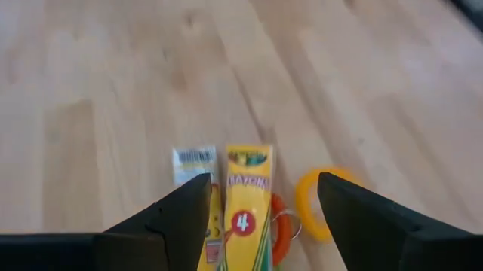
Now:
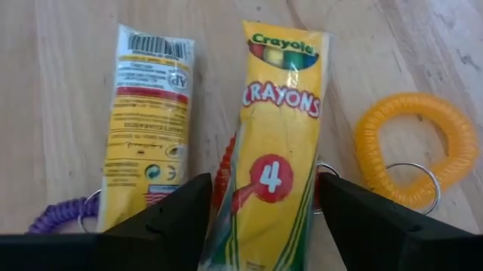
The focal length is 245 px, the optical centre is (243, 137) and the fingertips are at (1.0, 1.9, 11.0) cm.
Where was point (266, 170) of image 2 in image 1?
[239, 219]
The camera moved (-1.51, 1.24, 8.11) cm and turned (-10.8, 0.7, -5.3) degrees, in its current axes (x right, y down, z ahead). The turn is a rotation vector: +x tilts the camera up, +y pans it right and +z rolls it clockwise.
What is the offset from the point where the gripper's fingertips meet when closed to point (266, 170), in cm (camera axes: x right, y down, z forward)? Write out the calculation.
Match in image 1: (239, 219)
Lens distortion: small
Without the rotation = (239, 219) rotated by (10.8, -0.7, 5.3) degrees = (231, 169)
Disparity in x = 231 - 266 = -35 px
Pixels from centre = 231 - 243 = -12 px
Depth = (focal length * move right - pixels from centre * move ahead) / disparity = (245 * (-1.51) - (-12) * 8.11) / (-35) = (-369.95 - (-97.32)) / (-35) = -272.63 / (-35) = 7.8 cm
Right of the camera = (x - centre x) * depth / focal length = (266 - 243) * 7.8 / 245 = 0.7 cm
Down from the camera = (y - centre y) * depth / focal length = (170 - 137) * 7.8 / 245 = 1.1 cm
From the fingertips = (right, down, depth) - fingertips = (0.7, 1.1, 7.8) - (1.0, 1.9, 11.0) = (-0.3, -0.8, -3.2) cm
Would the fingertips close on that exact spot? no
